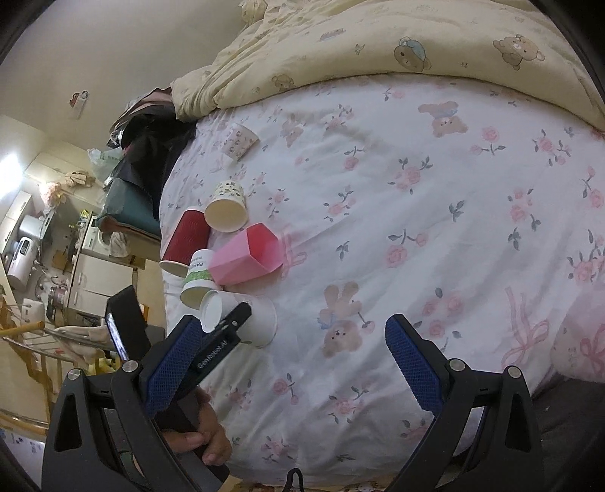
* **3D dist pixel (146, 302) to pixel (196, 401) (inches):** 88.5
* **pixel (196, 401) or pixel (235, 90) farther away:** pixel (235, 90)
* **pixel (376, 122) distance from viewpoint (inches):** 10.4
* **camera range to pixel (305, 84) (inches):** 15.1
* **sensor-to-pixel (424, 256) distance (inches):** 7.6
